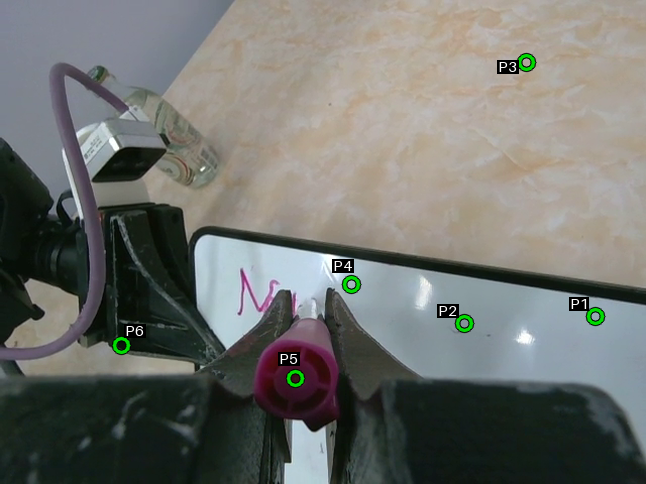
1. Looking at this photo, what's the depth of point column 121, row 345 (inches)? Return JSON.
{"value_in": 10.9}
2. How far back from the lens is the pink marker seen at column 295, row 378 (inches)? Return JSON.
{"value_in": 2.9}
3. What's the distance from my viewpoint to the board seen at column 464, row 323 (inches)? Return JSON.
{"value_in": 7.0}
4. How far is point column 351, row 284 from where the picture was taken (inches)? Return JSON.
{"value_in": 8.2}
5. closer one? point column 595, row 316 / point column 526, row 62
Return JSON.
{"value": "point column 595, row 316"}
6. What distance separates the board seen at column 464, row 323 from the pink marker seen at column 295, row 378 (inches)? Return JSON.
{"value_in": 5.0}
